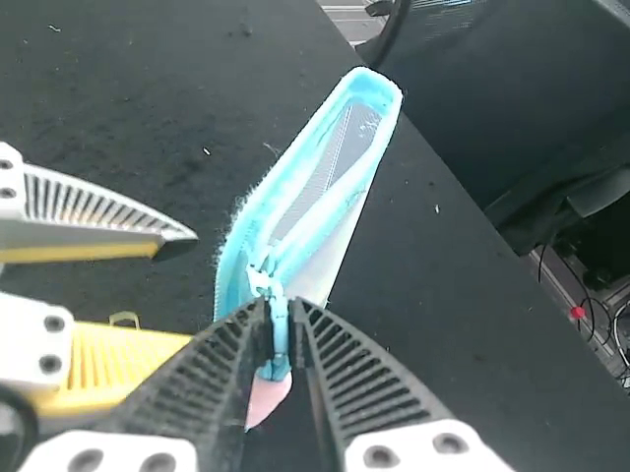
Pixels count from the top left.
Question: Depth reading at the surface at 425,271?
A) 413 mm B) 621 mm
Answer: A) 413 mm

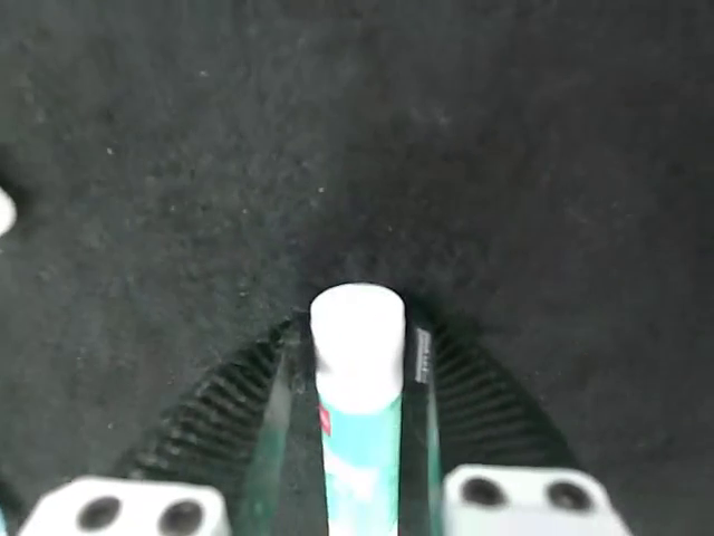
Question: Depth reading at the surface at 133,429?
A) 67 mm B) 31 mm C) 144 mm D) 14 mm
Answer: C) 144 mm

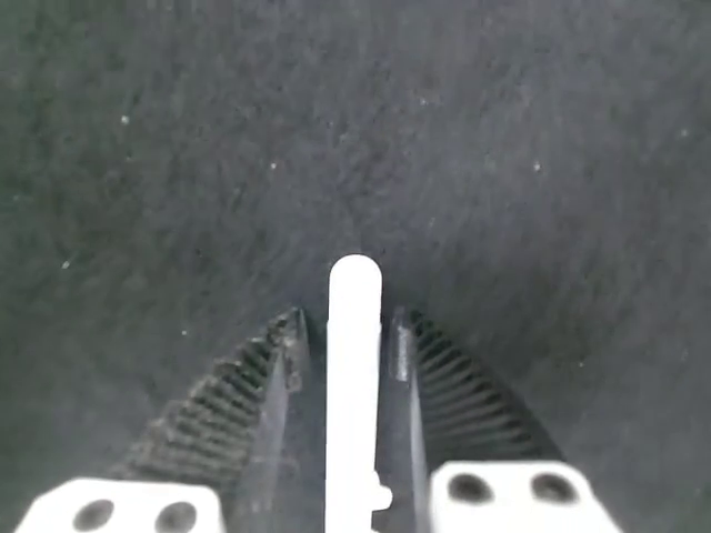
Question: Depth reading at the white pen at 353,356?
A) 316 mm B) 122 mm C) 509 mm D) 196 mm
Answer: B) 122 mm

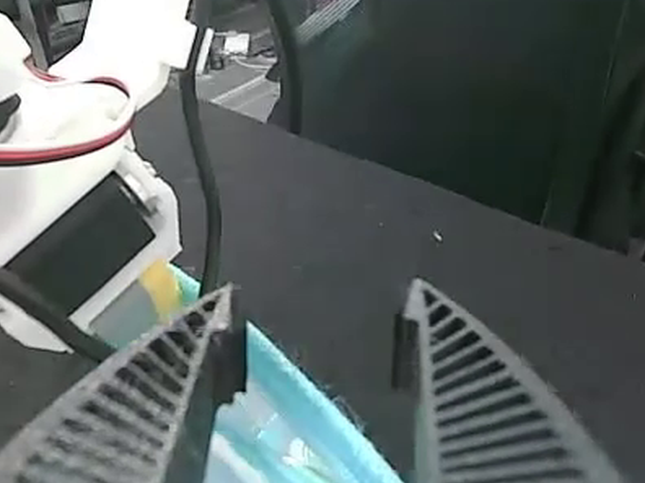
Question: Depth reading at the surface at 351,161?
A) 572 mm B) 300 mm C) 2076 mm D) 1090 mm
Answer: A) 572 mm

